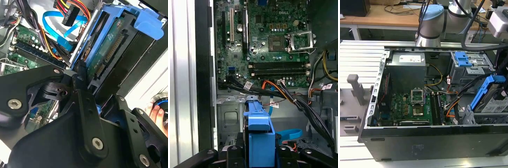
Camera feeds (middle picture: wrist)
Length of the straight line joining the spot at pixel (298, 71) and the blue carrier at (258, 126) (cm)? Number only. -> 29
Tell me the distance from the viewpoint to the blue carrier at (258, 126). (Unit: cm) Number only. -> 11
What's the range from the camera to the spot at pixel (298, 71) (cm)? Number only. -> 37
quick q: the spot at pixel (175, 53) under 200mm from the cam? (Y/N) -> N.
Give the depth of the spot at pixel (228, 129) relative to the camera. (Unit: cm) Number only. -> 37
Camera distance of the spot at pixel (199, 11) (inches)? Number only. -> 8
